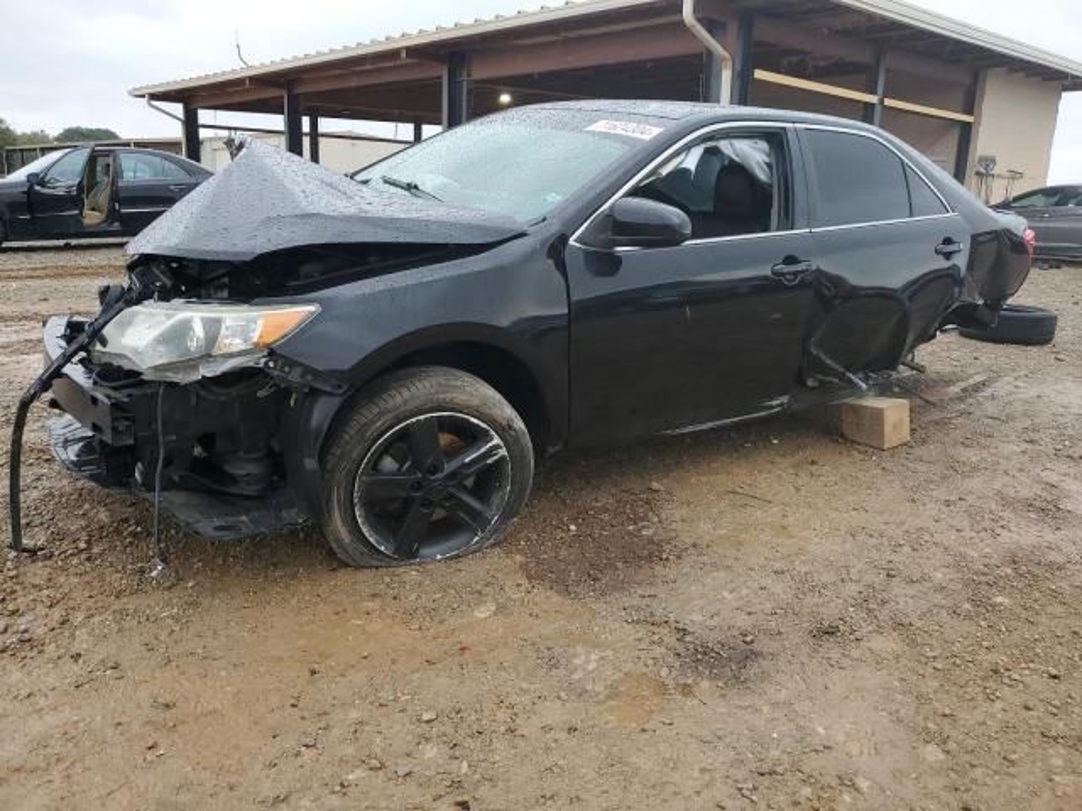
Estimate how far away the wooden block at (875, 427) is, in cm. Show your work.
Edges: (838, 423), (910, 423)
Real span ≈ 38.0 cm
Span in the image = 910 − 838 = 72 px
Focal length ≈ 880 px
Depth = focal length × real span / span in the image = 880 × 38.0 / 72 = 464.4 cm
